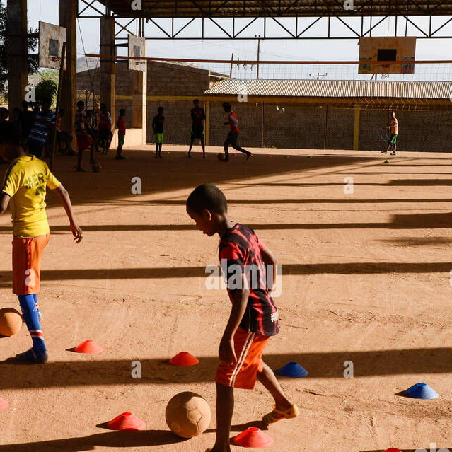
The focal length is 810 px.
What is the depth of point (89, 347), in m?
6.955
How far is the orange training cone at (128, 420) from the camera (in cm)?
531.2
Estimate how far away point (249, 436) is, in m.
5.086
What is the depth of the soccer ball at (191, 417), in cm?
514.1
